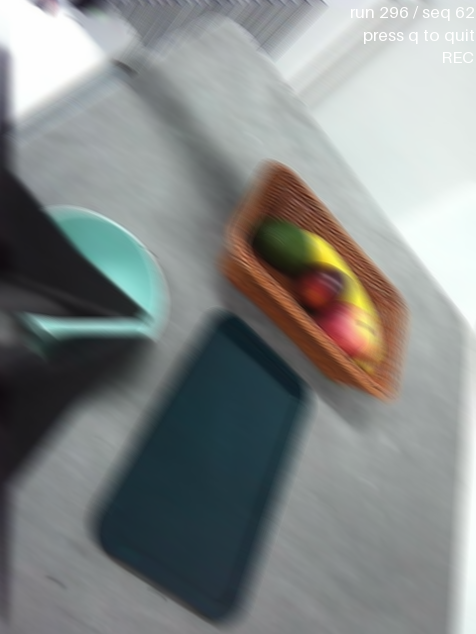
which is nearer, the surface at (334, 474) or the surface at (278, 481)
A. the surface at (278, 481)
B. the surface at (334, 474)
A. the surface at (278, 481)
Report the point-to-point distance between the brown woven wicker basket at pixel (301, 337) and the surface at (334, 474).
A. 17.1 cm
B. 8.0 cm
A. 17.1 cm
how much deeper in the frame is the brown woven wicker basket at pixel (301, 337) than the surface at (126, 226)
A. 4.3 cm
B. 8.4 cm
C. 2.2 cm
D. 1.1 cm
B. 8.4 cm
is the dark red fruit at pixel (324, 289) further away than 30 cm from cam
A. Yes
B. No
A. Yes
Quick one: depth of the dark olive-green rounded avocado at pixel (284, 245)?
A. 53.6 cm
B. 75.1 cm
A. 53.6 cm
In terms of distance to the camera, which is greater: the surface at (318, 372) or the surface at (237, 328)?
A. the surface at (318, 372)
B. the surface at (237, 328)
A. the surface at (318, 372)
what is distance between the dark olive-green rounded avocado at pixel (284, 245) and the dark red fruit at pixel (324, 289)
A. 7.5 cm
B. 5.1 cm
A. 7.5 cm
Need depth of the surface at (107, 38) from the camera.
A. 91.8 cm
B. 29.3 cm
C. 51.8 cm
C. 51.8 cm
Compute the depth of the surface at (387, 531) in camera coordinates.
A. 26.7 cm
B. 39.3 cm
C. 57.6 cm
C. 57.6 cm
